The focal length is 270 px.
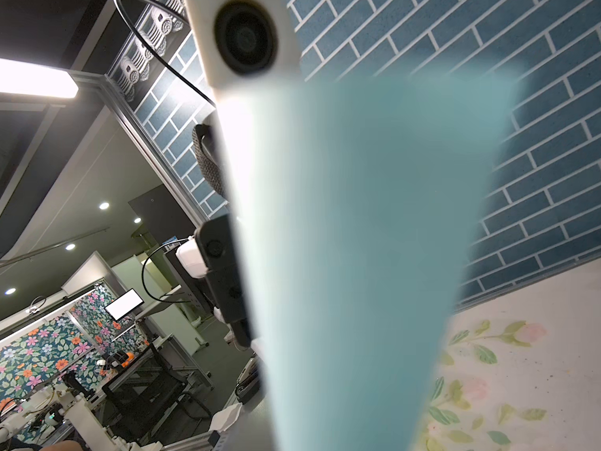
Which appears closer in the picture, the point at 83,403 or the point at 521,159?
the point at 521,159

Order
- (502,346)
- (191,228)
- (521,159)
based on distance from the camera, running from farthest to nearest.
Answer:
(191,228), (521,159), (502,346)

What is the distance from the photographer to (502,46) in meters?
0.46

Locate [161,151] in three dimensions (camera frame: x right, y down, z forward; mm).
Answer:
(-367, -183, 747)

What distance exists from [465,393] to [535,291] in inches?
9.30

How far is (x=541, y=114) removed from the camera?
466 millimetres

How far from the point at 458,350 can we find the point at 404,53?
0.53 m

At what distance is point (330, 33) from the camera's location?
524 millimetres

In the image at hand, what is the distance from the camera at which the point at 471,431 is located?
352 millimetres

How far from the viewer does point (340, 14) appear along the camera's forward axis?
510 millimetres

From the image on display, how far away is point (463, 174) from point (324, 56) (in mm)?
586

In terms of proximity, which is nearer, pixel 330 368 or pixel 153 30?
pixel 330 368

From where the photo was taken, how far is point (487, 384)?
0.39 metres

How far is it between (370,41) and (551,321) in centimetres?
55.9

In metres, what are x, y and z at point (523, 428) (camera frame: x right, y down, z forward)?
(0.289, 0.245, 0.316)

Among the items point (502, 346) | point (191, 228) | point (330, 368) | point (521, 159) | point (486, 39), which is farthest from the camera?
point (191, 228)

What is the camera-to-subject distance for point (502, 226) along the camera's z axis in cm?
54.1

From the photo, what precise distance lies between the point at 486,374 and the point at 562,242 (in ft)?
1.09

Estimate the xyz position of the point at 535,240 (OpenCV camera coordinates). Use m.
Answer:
(0.501, 0.031, 0.532)

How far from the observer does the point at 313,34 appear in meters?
0.53

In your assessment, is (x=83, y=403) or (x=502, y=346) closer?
(x=502, y=346)

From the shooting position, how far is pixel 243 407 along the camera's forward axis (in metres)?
0.78

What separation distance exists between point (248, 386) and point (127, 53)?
0.89 meters
